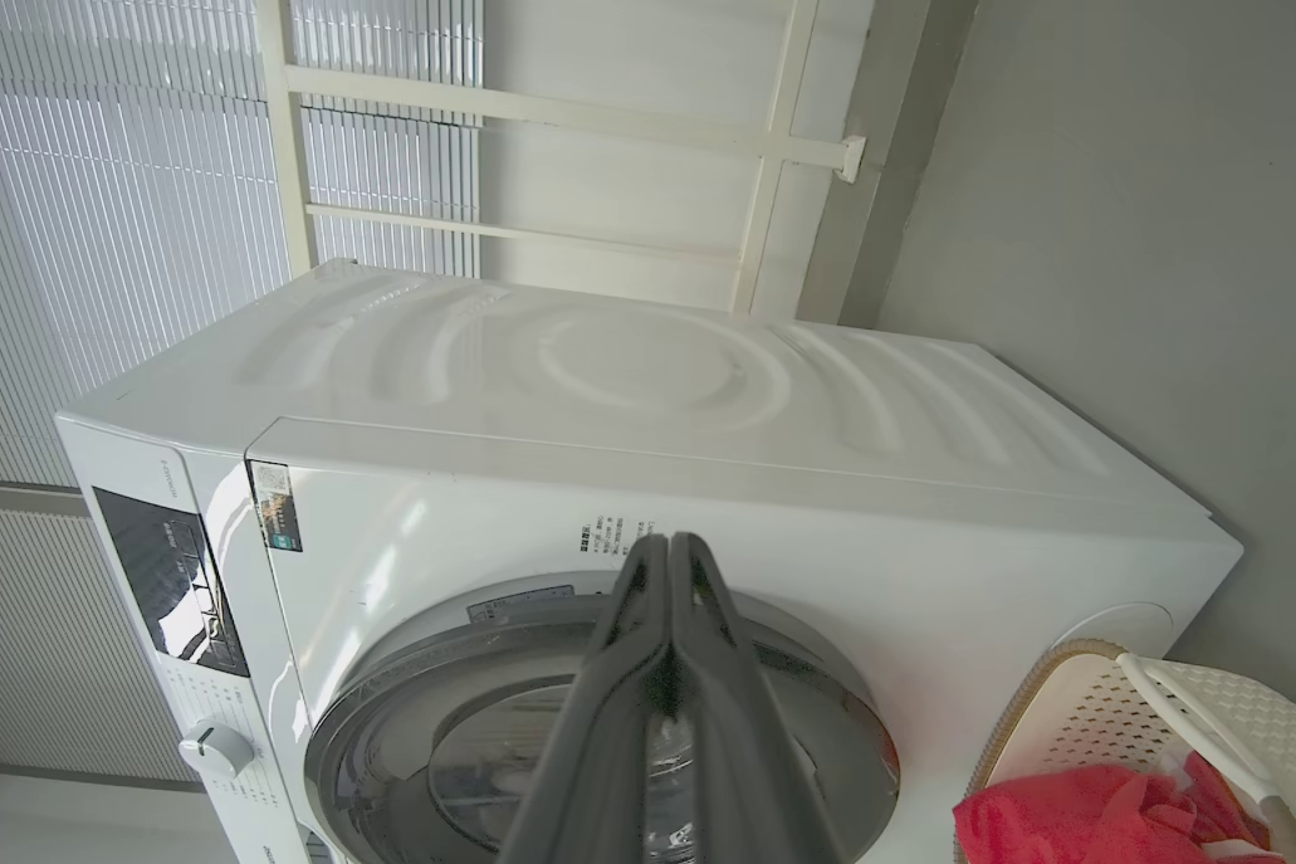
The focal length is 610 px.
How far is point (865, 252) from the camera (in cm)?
102.6
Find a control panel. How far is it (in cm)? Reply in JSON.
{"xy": [166, 579], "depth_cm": 43.1}
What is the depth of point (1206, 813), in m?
0.383
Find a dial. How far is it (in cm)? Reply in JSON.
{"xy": [211, 750], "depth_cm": 49.3}
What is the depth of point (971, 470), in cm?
46.8
